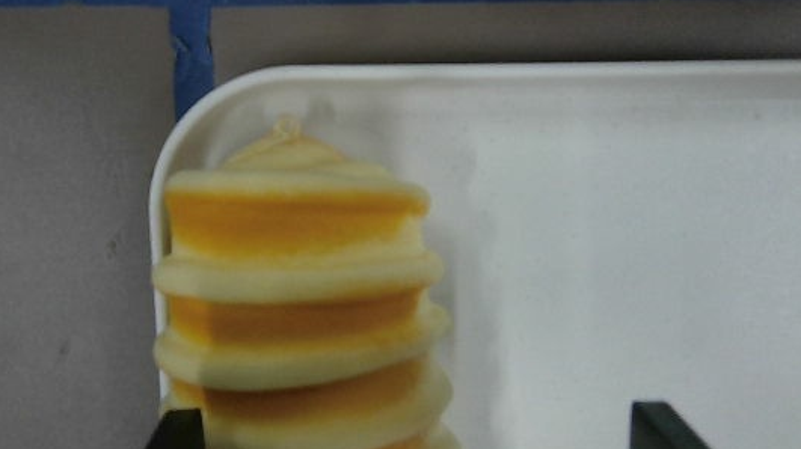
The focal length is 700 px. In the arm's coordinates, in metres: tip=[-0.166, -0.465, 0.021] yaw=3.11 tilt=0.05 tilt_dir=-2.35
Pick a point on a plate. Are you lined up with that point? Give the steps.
Plate: at (634, 222)
Where the gripper would land: (412, 421)
Gap right in the image ~ 0.060 m
Gap up in the image ~ 0.041 m
Image right, in the arm's axes = (cos(yaw), sin(yaw)) = (cos(3.11), sin(3.11)) = (-1.000, 0.032)
Image up, in the arm's axes = (-sin(yaw), cos(yaw)) = (-0.032, -1.000)
Move = gap right * image right + gap up * image up = 0.060 * (-1.000, 0.032) + 0.041 * (-0.032, -1.000) = (-0.061, -0.039) m
Target = tip + move = (-0.166, -0.465) + (-0.061, -0.039) = (-0.227, -0.504) m
Distance to move = sqrt((-0.061)**2 + (-0.039)**2) = 0.072 m
Lined up (within 0.02 m)? 0.072 >= 0.02, so no
